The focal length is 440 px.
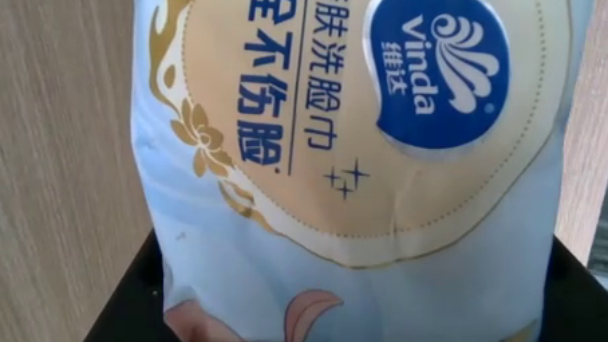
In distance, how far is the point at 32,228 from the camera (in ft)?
0.793

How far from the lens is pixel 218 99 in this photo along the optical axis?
66mm

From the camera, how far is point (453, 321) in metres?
0.070

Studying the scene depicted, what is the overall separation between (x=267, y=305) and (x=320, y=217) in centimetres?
1.7

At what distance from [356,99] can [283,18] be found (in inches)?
0.62

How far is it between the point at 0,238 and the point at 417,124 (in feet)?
0.804

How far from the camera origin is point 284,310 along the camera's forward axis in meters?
0.070

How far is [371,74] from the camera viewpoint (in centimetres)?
6.4

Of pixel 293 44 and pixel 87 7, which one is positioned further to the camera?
pixel 87 7

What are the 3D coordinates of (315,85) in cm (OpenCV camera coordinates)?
(0.2, -1.3, 6.4)

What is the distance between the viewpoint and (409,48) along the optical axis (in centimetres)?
6.3

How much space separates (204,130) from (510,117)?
4.6 cm

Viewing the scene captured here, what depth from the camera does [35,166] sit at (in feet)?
0.776

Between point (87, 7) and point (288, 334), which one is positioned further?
point (87, 7)

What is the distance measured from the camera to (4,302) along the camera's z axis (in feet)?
0.774

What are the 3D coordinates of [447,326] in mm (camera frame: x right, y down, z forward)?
(23, 25, 70)

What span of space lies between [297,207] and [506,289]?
36 mm

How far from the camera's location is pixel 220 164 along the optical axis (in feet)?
0.221

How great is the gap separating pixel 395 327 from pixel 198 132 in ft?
0.143

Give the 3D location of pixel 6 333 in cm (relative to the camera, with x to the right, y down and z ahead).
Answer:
(-16.6, 9.1, 23.9)

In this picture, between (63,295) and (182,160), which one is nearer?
(182,160)
